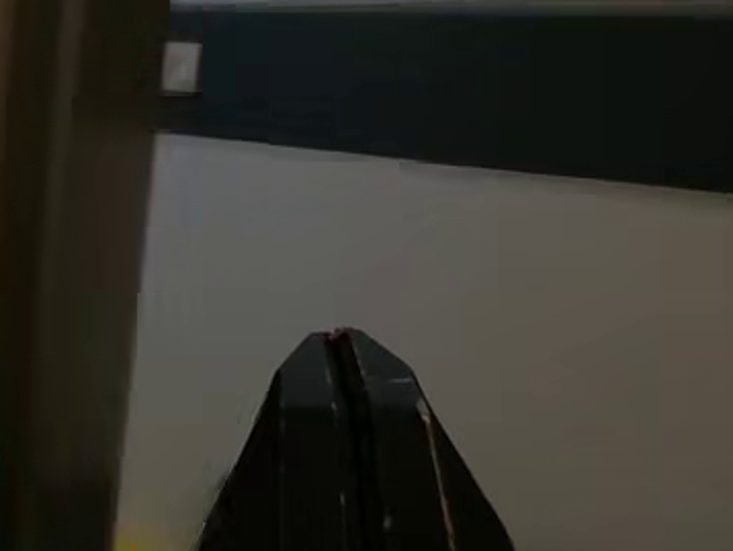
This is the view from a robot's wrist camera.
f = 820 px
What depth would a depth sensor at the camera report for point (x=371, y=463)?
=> 7.7 cm
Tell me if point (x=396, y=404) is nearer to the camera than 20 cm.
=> Yes
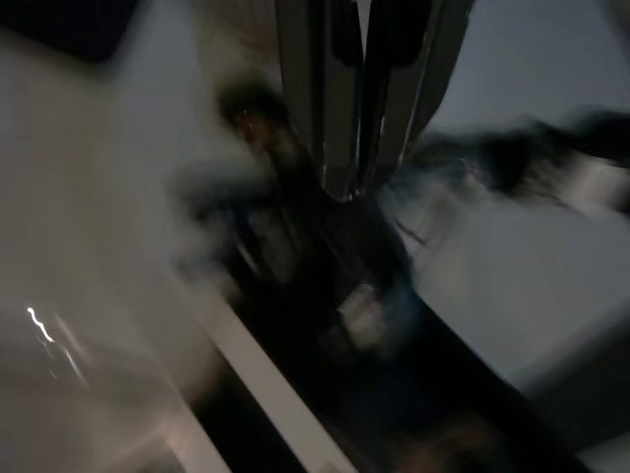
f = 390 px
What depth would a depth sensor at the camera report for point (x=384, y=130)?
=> 8.1 cm
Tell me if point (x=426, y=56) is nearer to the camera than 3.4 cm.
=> No
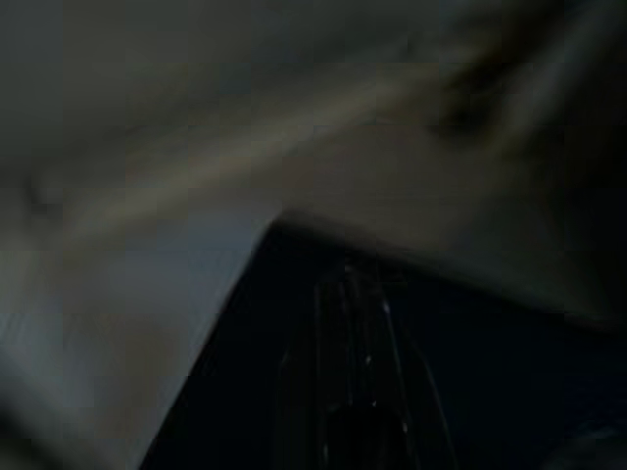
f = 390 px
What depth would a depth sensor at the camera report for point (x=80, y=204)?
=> 88.2 cm
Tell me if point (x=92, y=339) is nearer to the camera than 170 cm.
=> Yes
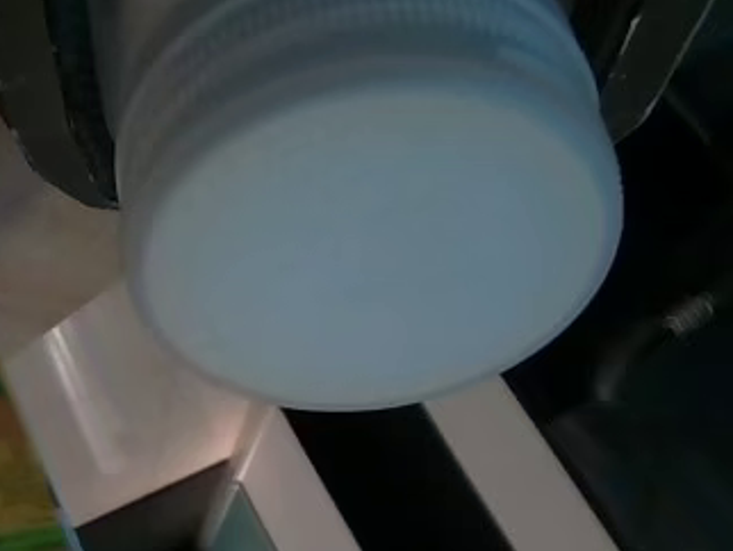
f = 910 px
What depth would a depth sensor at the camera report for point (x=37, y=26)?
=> 6.6 cm
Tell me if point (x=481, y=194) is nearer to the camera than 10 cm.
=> Yes
